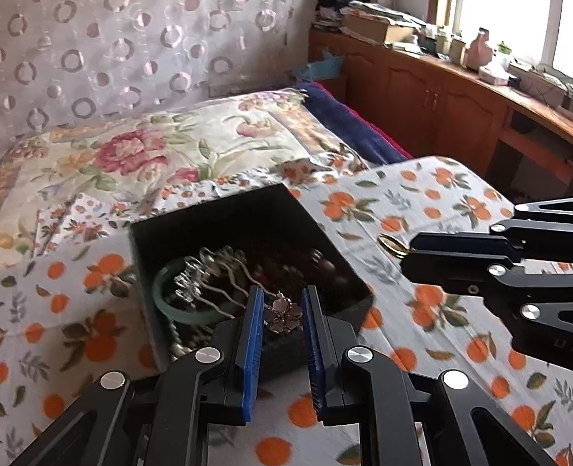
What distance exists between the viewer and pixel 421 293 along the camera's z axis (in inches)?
9.69

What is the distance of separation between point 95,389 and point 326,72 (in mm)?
1962

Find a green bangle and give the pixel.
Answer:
(164, 306)

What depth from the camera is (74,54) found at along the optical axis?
1.301 metres

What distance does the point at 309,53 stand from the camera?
2.009 m

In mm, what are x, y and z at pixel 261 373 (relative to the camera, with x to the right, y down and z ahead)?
(-15, 84, 174)

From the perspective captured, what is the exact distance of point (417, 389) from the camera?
0.075m

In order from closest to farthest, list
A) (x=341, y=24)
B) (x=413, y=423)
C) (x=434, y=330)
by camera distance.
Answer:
(x=413, y=423)
(x=434, y=330)
(x=341, y=24)

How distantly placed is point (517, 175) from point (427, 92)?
2.226 ft

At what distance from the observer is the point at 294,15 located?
1782 mm

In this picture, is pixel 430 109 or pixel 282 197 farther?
pixel 430 109

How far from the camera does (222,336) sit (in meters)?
0.095

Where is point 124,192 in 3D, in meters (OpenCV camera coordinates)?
(-0.455, -0.110, 0.787)

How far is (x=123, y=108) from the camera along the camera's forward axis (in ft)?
5.567

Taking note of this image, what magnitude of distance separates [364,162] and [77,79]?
1.739 meters

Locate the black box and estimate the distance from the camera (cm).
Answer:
(193, 227), 23.6 cm

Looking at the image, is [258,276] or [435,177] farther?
[435,177]

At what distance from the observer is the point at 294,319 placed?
5.14 inches

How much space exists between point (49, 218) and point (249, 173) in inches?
23.07
